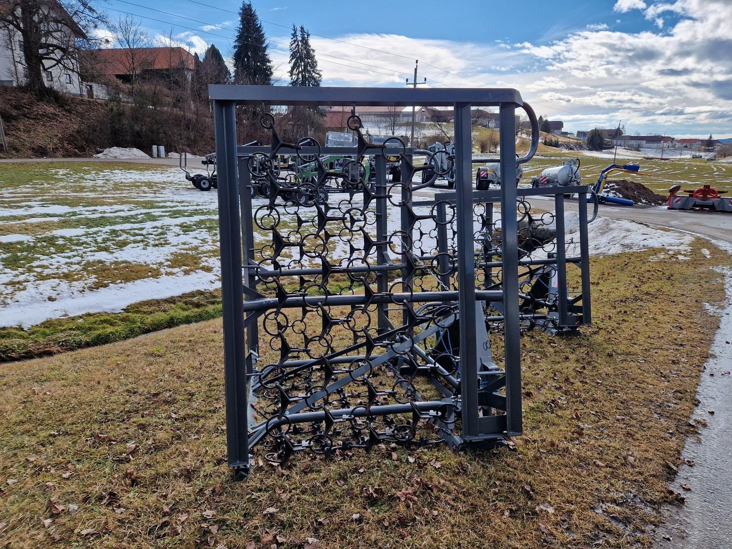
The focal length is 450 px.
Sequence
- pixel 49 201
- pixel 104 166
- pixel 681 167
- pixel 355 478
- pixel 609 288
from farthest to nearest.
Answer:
pixel 681 167
pixel 104 166
pixel 49 201
pixel 609 288
pixel 355 478

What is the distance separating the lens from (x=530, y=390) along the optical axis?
14.2 feet

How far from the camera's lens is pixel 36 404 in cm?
426

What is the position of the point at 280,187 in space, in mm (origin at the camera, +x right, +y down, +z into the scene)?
(-607, -620, 3225)

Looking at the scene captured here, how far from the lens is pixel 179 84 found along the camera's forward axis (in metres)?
44.6

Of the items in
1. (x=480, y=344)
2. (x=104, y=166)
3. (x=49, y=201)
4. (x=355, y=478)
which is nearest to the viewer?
(x=355, y=478)

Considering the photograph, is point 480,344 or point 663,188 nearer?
point 480,344

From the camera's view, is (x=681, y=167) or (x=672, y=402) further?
(x=681, y=167)

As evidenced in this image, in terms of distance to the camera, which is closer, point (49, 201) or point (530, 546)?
point (530, 546)

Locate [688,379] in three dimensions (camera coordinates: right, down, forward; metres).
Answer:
(3.20, 1.05, 4.49)

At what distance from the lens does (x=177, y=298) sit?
897 cm

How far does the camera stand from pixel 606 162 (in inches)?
1924

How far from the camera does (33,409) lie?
4.14 metres

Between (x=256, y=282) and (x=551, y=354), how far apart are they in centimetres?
346

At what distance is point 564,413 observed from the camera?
3.90 metres

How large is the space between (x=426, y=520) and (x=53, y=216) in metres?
13.5

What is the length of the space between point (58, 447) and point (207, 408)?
44.1 inches

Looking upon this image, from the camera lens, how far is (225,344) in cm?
281

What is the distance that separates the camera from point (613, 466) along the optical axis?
125 inches

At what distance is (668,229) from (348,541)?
1439 centimetres

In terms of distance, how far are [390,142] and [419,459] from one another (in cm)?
323

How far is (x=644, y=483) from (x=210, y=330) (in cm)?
571

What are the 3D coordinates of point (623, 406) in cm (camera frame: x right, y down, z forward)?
(230, 117, 404)
